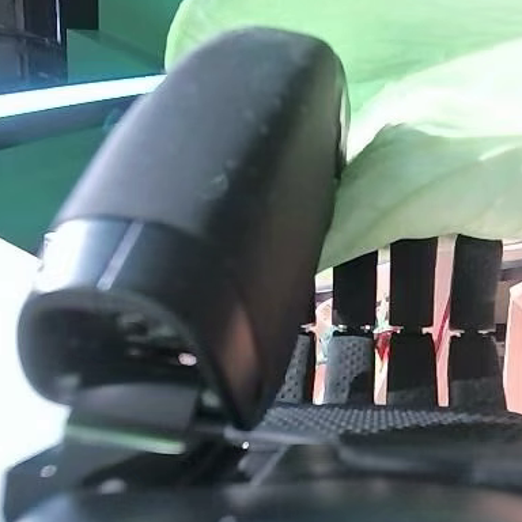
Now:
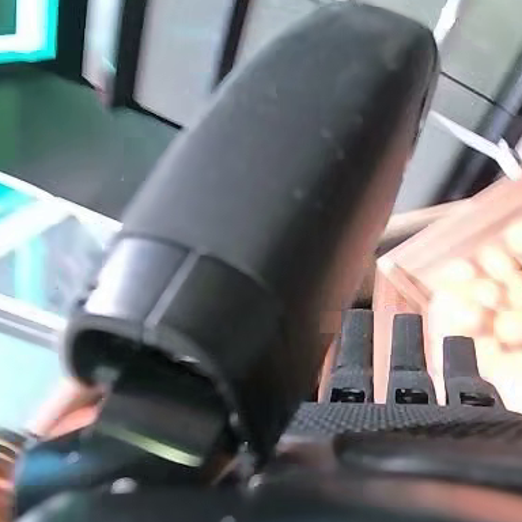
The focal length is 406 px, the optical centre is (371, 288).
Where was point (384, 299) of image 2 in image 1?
[518, 331]
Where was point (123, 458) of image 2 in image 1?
on the gripper
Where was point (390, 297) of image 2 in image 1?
out of view
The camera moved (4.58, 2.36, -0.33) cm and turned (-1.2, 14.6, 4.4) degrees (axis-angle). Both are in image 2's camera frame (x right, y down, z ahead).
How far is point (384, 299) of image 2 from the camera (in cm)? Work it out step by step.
Same point in image 1: (518, 331)
Lens distortion: small
Corrected for the turn = (518, 331) rotated by (1.2, -14.6, -4.4) degrees = (411, 313)
Shift in x = 411 - 384 = 27 px
Pixels from centre = 411 - 371 = 40 px
Depth = (focal length · move right - pixels from centre · move ahead) / shift = (406 · 4.58 - 40 · (-0.33)) / 27 = (1859.48 - (-13.2)) / 27 = 1872.68 / 27 = 69.4 cm
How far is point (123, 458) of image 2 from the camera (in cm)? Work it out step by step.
Same point in image 1: it moves with the camera, so can't triangulate
Depth ≈ 5.2 cm
